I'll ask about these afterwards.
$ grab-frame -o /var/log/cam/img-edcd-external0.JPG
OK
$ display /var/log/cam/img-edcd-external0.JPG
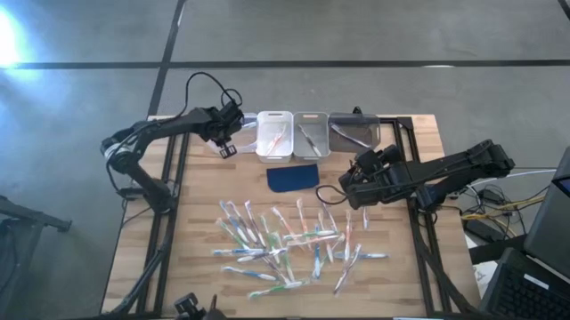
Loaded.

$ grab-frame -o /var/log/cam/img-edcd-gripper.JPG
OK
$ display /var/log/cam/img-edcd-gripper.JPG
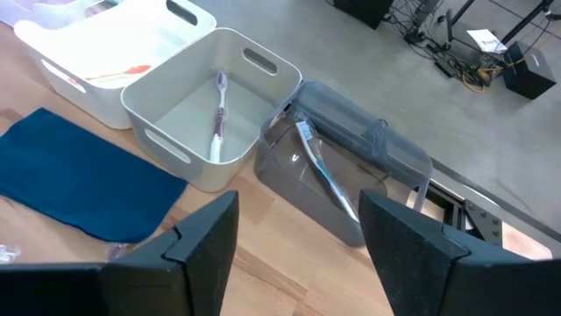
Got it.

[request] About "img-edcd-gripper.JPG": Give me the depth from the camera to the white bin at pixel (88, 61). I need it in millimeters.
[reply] 386 millimeters
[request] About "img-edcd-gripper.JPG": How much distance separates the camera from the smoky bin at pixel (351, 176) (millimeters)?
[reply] 408 millimeters
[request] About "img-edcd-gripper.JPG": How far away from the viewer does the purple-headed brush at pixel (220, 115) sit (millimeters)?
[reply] 394 millimeters
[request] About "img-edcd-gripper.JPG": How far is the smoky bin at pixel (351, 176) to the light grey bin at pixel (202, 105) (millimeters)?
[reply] 233 millimeters
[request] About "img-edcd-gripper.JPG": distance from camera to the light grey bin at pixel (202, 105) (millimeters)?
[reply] 405 millimeters
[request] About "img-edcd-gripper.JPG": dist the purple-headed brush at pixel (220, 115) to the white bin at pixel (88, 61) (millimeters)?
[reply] 193 millimeters
